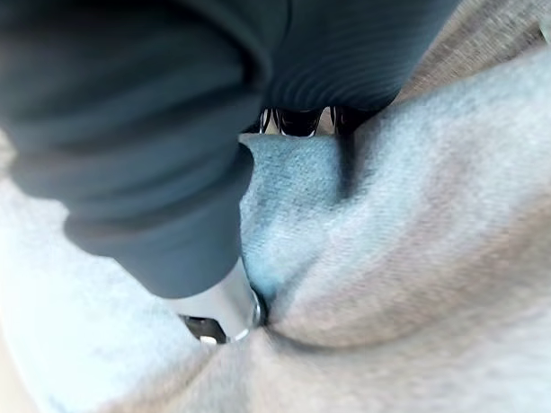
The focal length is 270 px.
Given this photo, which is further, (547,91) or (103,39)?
(547,91)

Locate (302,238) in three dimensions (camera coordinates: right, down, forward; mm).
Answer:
(8, 9, 79)

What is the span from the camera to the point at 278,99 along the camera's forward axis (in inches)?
2.62

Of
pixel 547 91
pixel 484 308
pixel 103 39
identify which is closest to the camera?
pixel 103 39

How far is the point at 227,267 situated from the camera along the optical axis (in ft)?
0.211

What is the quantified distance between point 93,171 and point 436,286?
0.078 m

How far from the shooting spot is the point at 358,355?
2.63 inches

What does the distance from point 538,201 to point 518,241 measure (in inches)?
0.45

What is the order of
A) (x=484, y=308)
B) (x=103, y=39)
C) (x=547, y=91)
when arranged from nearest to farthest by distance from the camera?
(x=103, y=39) < (x=484, y=308) < (x=547, y=91)

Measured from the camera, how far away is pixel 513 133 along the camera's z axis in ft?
0.244

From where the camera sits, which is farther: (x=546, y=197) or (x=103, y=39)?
(x=546, y=197)

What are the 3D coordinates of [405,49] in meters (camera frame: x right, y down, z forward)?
(0.032, -0.039, 0.069)

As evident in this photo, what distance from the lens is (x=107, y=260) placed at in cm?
10.1

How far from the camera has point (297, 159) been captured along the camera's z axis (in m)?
0.082

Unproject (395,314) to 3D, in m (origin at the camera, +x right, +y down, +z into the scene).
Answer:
(0.031, 0.028, 0.069)

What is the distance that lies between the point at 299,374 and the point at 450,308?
4.0cm

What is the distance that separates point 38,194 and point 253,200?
5.0 cm

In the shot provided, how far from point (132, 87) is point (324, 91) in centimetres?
4.5

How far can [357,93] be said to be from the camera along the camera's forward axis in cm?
7.1

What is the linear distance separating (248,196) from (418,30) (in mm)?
59

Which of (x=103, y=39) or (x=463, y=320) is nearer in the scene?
(x=103, y=39)

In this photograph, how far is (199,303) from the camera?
66mm

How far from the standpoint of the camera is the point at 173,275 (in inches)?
2.27
